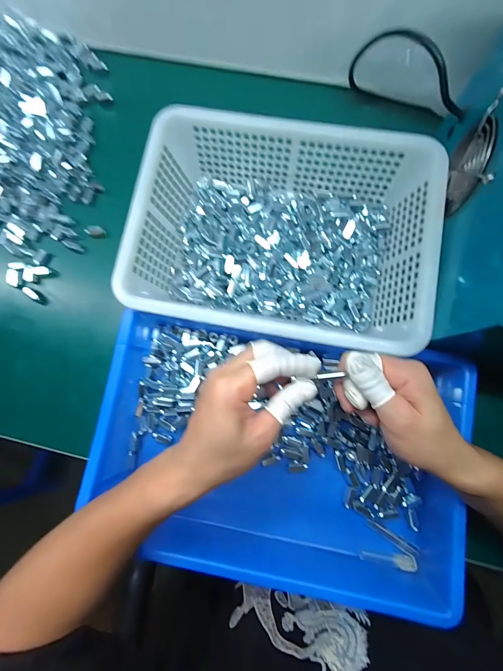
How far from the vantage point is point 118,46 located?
16.94 inches

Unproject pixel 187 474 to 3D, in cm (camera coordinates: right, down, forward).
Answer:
(-4.7, 10.3, 21.1)

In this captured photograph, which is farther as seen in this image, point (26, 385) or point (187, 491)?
point (26, 385)

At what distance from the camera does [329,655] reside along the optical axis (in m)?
0.223

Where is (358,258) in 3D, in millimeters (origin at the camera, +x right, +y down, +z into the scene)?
(132, -95, 350)

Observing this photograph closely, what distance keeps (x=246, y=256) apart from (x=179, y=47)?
360 mm

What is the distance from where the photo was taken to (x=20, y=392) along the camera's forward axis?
0.386 m

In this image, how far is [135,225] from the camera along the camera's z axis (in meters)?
0.302

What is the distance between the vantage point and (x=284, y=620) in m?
0.262

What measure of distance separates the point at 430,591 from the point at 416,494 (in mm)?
83

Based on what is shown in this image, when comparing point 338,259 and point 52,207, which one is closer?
point 338,259

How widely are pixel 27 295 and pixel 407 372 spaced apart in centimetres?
45.6

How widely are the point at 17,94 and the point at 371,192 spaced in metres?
0.510

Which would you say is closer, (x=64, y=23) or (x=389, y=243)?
(x=389, y=243)

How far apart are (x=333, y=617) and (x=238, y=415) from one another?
0.223m

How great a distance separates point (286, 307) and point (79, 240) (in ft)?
0.980

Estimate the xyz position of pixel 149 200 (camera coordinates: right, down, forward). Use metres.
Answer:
(-0.113, -0.149, 0.316)

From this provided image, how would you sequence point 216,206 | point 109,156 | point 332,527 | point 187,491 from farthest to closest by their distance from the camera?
1. point 109,156
2. point 216,206
3. point 332,527
4. point 187,491

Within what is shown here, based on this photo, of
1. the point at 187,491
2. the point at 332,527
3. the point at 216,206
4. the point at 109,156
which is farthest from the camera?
the point at 109,156

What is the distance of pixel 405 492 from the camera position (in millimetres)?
322

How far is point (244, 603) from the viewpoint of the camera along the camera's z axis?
275 mm

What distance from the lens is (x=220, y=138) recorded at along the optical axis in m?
0.335

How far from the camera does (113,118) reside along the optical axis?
0.420 m
